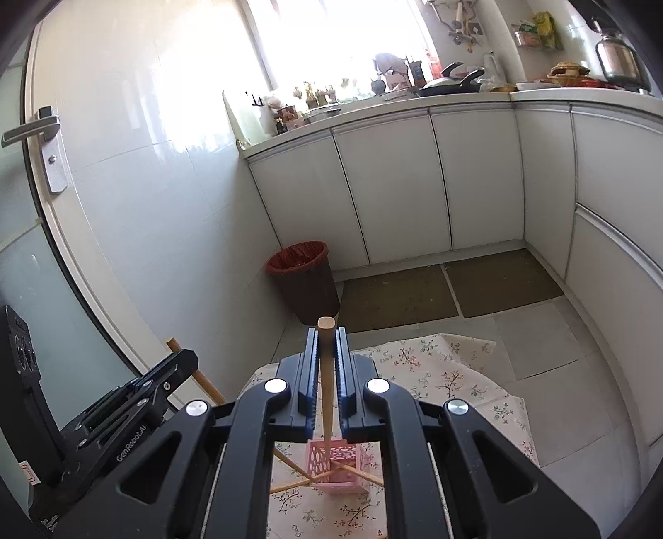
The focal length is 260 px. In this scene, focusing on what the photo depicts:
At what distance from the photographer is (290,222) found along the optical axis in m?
1.167

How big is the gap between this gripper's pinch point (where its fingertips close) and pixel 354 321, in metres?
0.945

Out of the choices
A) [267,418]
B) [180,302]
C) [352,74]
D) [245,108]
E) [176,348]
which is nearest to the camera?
[267,418]

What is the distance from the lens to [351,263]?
1.239 meters

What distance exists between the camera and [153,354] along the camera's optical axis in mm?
389

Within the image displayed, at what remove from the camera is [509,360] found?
0.631 m

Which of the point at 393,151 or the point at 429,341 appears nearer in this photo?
the point at 429,341

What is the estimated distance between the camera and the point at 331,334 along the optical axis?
0.119m

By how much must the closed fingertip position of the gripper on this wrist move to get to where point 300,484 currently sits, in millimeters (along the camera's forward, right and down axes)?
(112, -35, 230)

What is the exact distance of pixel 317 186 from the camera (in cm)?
104.8

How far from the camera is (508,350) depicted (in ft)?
2.165

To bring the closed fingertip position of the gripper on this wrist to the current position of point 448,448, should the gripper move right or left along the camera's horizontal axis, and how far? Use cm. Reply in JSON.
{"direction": "right", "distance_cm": 3.6}

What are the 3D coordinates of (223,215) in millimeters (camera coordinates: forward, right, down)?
(850, -370, -210)

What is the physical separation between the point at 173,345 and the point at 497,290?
1.110 metres

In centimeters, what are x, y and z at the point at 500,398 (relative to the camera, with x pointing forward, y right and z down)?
(34.0, 31.1, 22.2)

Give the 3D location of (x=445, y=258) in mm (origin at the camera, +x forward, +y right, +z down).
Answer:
(1150, 575, -77)

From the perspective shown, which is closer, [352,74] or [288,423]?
[288,423]

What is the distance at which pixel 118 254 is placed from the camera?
437 millimetres

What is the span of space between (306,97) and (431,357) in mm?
1565

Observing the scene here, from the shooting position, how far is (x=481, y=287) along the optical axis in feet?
3.107

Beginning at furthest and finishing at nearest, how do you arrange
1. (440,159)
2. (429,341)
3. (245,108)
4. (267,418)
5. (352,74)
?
(352,74) > (245,108) > (440,159) > (429,341) > (267,418)

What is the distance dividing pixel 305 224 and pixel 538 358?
1093 millimetres

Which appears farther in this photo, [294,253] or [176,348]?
[294,253]

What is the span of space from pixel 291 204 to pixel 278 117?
2.203 ft

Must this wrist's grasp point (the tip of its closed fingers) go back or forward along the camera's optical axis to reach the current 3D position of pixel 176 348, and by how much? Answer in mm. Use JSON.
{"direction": "forward", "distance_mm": 32}

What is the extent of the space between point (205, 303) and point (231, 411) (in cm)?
71.4

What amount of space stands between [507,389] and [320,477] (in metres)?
0.615
